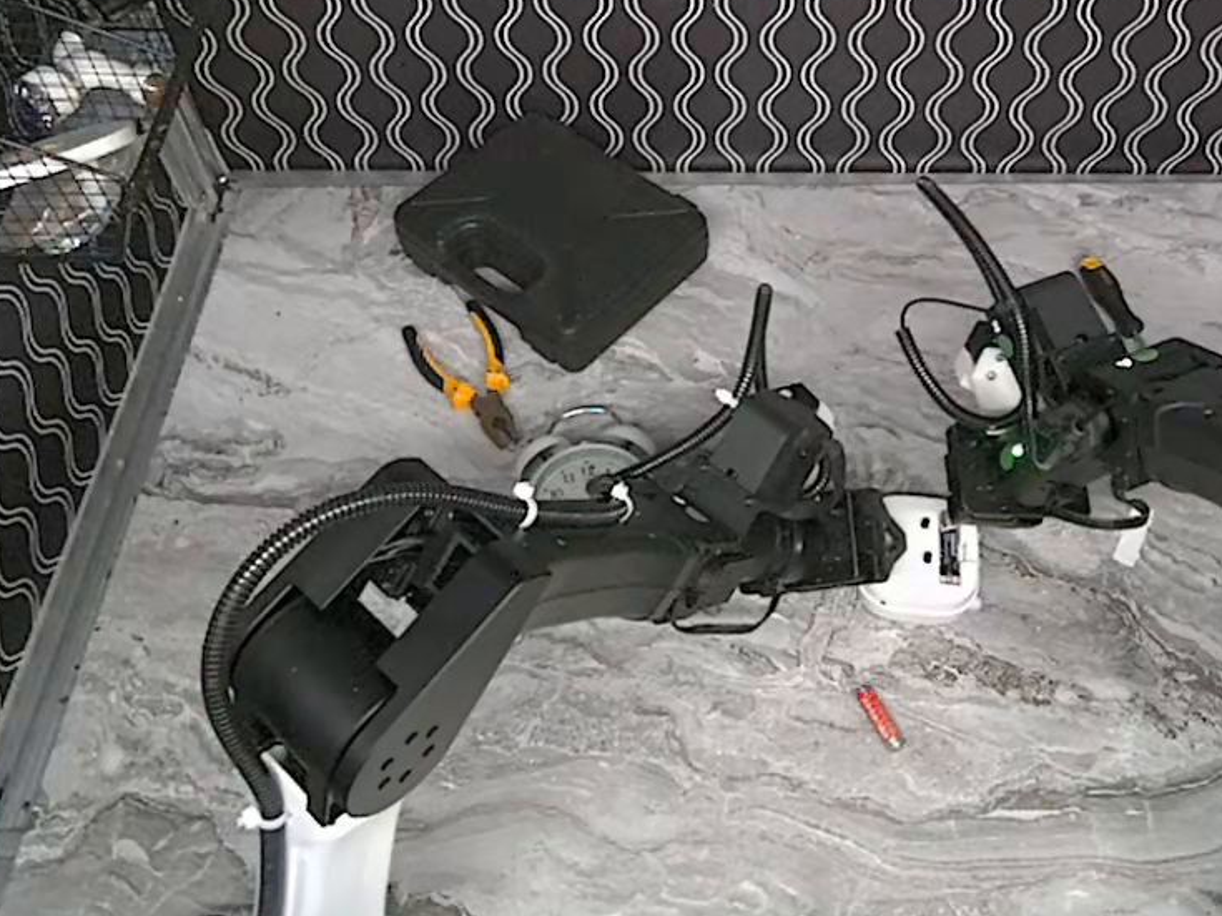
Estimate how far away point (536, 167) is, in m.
1.19
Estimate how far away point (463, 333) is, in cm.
111.7
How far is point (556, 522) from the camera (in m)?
0.60
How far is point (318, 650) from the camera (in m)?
0.51
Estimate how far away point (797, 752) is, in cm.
88.1
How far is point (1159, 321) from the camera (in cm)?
111.9
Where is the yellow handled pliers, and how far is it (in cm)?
(489, 404), 105.5 cm
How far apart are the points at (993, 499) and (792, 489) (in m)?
0.15
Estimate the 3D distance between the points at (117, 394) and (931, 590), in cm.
74.4
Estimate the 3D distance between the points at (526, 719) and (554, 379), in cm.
30.1
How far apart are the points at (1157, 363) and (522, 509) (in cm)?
37.2
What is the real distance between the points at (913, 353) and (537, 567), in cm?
35.2
